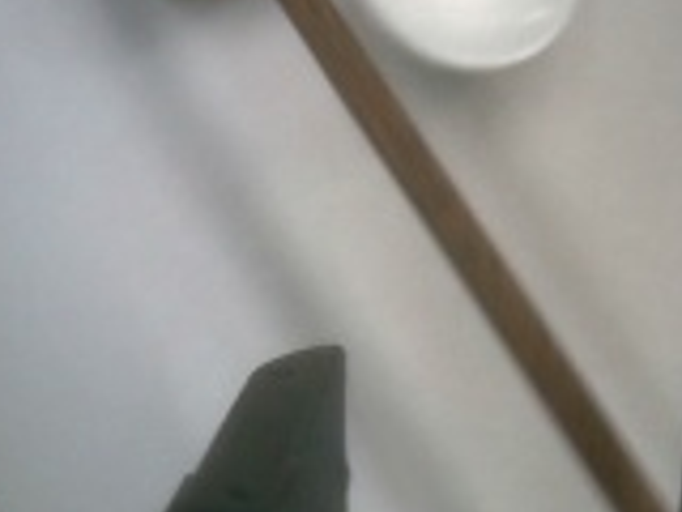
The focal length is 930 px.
Can you tell how far pixel <57, 10> is from the camera in cm? Round it.

19 cm

How far away from the viewer does pixel <615, 403> sit in cm? Round it.

18 cm

Camera distance of pixel <500, 445> in cm? Round it.

17 cm

What's the camera's distance to pixel <479, 236> in cm? Round it.

18 cm

What is the depth value of pixel <543, 467> in cm? Round it.

17 cm

